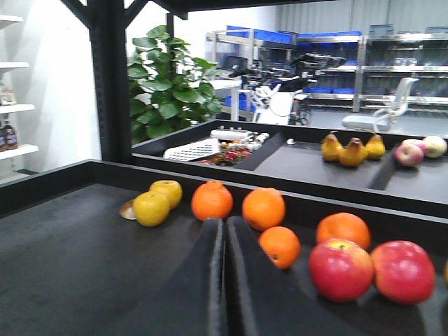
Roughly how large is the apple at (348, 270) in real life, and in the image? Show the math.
Actual size ≈ 9.1 cm
Opposite edges: (310, 270), (372, 270)
Size in the image = 372 - 310 = 62 px
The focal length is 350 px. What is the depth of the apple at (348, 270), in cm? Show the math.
Distance = focal length × actual size / size in the image = 350 × 9.1 / 62 = 51.4 cm
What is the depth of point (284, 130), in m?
1.589
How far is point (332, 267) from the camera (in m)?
0.520
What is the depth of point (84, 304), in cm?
53.7
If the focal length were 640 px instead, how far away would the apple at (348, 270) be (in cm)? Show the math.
Distance = focal length × actual size / size in the image = 640 × 9.1 / 62 = 93.9 cm
